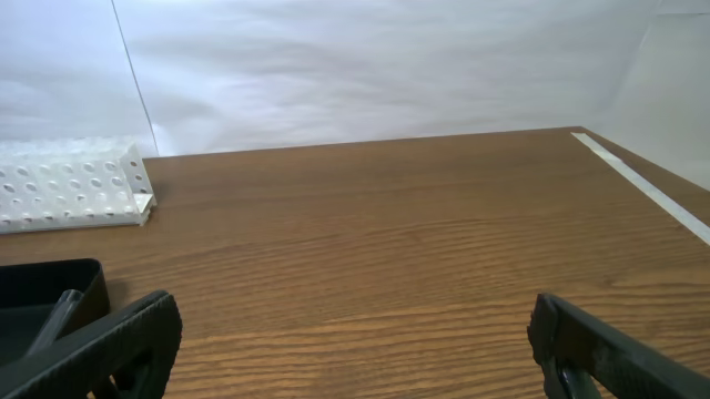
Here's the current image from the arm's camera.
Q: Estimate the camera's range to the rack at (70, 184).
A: 40.8 cm.
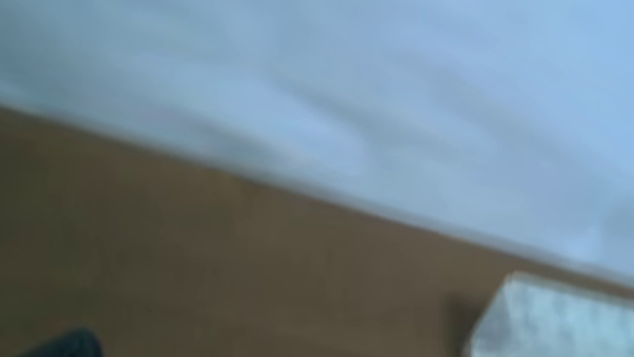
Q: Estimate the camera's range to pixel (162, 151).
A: 62.2 cm.
